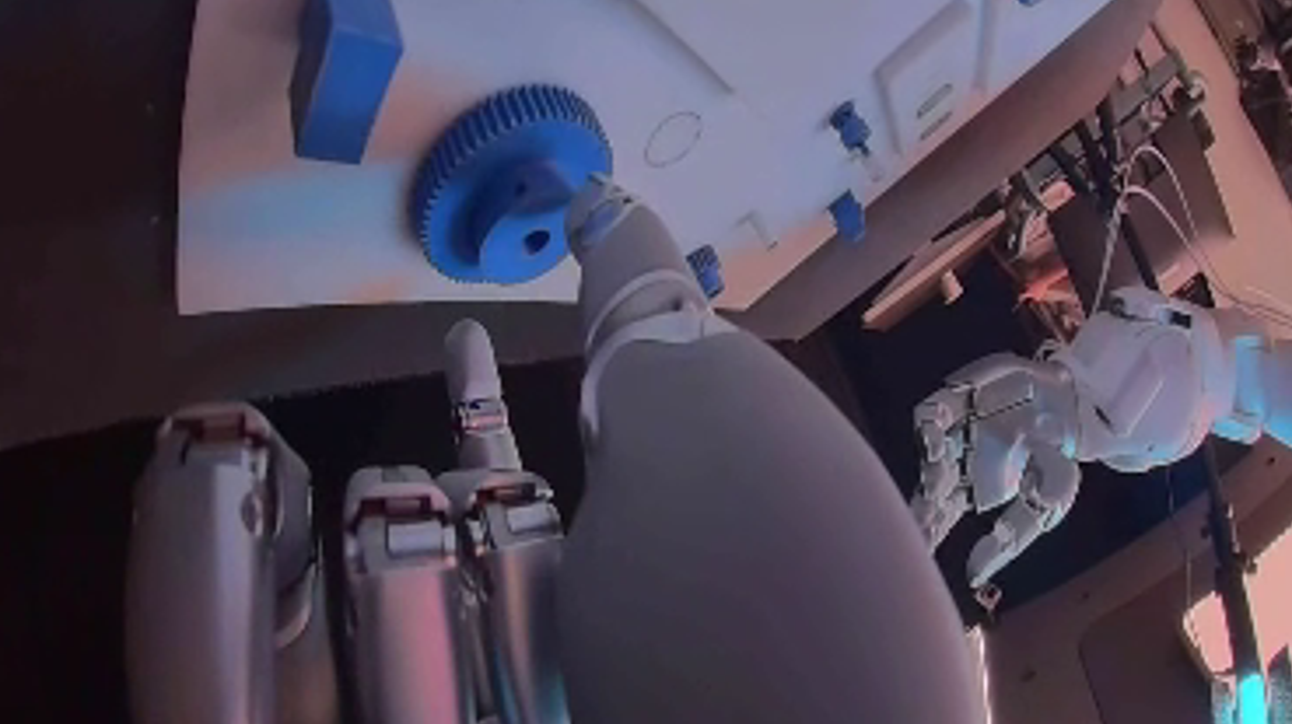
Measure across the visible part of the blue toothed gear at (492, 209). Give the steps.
Actual span ≈ 5.3 cm
Endpoints: (458, 276), (557, 87)
Span in pixels = √((557 − 458)² + (276 − 87)²) = 213 px
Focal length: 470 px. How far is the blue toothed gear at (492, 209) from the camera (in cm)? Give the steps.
Depth = focal length × actual span ÷ span in pixels = 470 × 5.3 ÷ 213 = 11.7 cm
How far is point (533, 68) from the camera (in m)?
0.106
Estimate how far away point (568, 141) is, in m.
0.118
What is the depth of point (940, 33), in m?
0.147
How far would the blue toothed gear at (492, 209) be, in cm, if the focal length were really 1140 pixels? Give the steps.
Depth = focal length × actual span ÷ span in pixels = 1140 × 5.3 ÷ 213 = 28.4 cm
